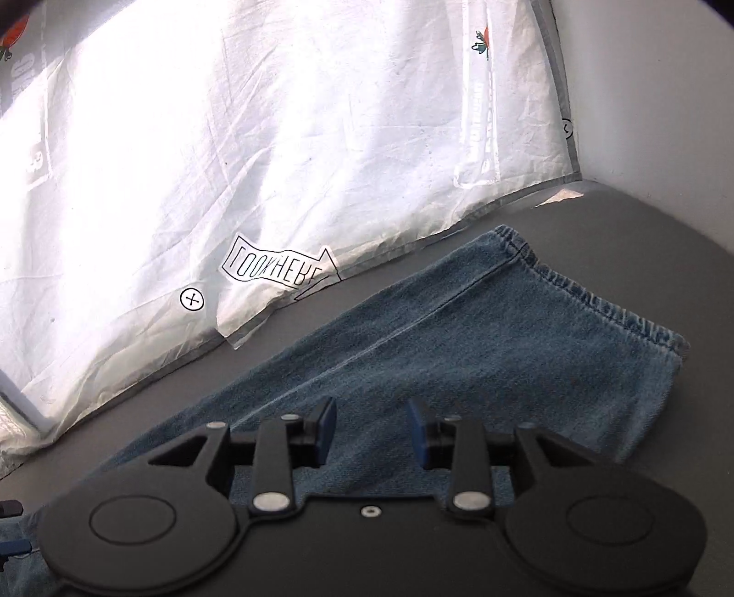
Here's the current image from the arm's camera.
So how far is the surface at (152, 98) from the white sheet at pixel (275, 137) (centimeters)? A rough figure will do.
13 centimeters

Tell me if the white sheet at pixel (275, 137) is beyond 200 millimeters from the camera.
yep

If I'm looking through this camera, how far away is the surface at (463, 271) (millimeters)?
293 millimeters

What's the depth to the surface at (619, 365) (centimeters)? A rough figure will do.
18 centimeters

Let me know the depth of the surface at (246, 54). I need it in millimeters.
210 millimeters

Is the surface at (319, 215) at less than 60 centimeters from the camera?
yep

